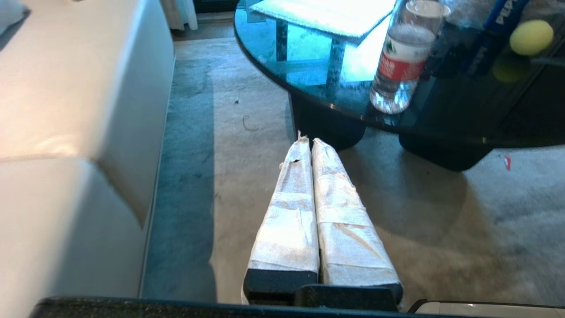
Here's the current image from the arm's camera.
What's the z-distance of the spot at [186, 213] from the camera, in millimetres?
Somewhere near 840 mm.
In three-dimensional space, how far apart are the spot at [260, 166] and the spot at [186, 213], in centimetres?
Approximately 27.5 cm.
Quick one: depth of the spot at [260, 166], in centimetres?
I'd estimate 96.0 cm.
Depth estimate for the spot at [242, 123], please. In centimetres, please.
About 109.6 cm.
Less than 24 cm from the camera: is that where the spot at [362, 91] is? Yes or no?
no
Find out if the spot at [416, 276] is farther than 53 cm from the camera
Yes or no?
yes
